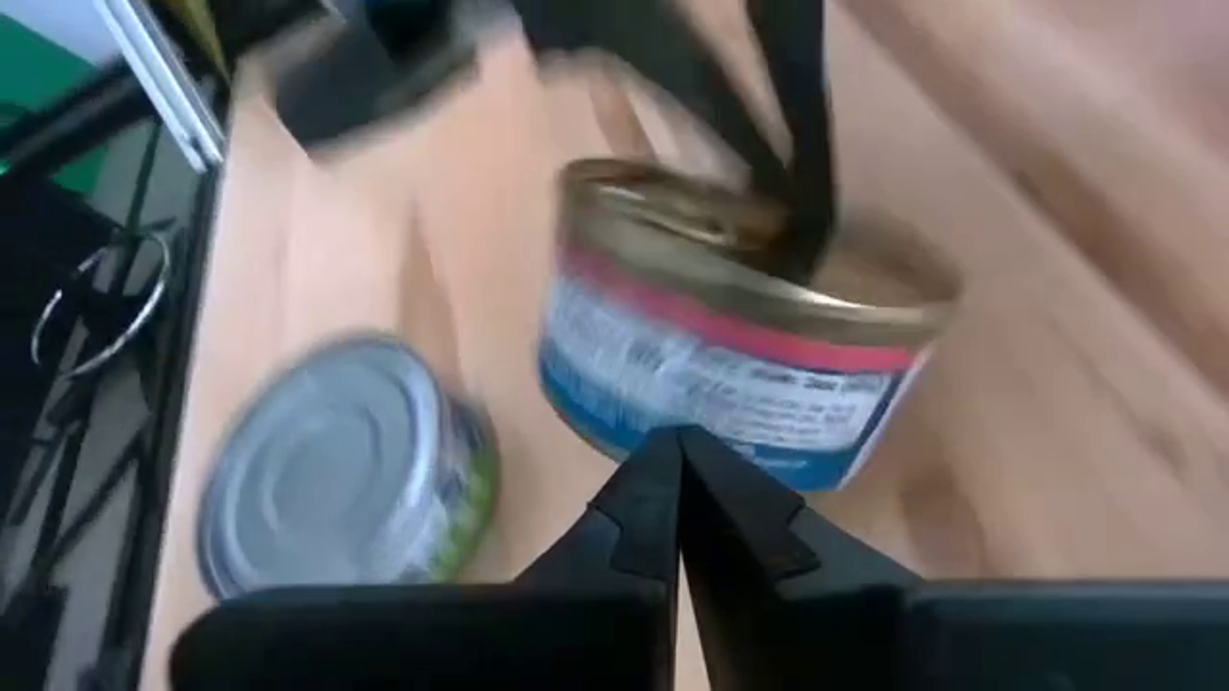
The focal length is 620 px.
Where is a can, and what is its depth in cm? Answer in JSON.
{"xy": [348, 500], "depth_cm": 17.1}
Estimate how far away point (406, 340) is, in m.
0.240
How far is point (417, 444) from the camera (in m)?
0.172
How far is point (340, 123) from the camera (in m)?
0.140
